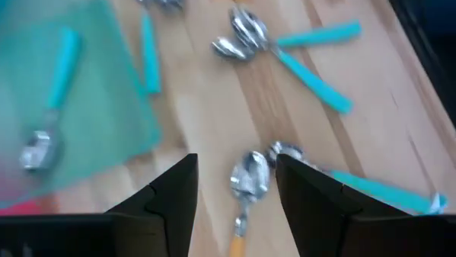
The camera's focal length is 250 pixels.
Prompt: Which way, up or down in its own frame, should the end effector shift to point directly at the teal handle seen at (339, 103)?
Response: down

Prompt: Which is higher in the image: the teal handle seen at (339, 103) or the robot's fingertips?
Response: the teal handle seen at (339, 103)

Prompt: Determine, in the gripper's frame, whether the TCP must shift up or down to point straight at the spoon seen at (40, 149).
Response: down

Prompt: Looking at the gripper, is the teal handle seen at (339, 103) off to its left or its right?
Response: right

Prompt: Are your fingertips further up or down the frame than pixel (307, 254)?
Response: up

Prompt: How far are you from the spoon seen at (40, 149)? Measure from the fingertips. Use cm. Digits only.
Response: 29.9

